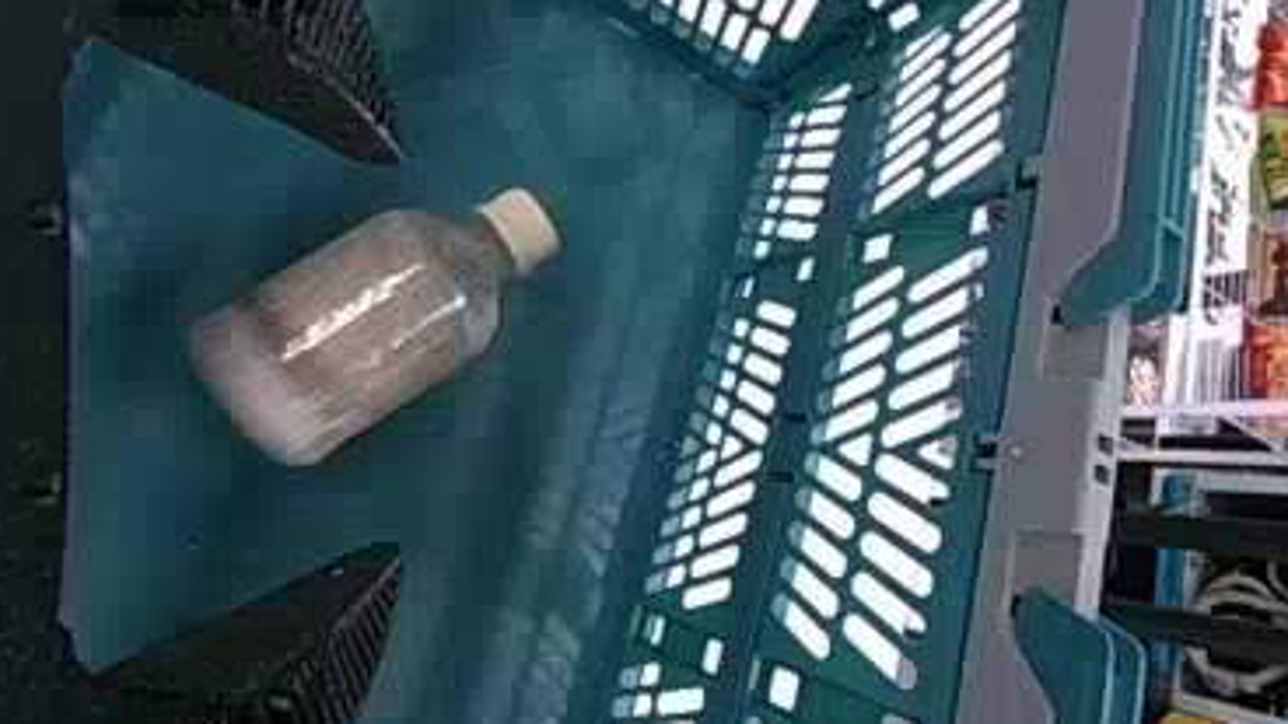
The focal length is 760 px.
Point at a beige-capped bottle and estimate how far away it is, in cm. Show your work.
Location: (365, 323)
Opposite edges: (337, 240), (431, 383)
Span in the image = √((431 − 337)² + (383 − 240)²) = 171 px
Real span ≈ 6.0 cm
Depth = focal length × real span ÷ span in the image = 760 × 6.0 ÷ 171 = 26.7 cm
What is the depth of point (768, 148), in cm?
43.2
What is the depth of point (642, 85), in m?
0.41
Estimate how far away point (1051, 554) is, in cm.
19.8
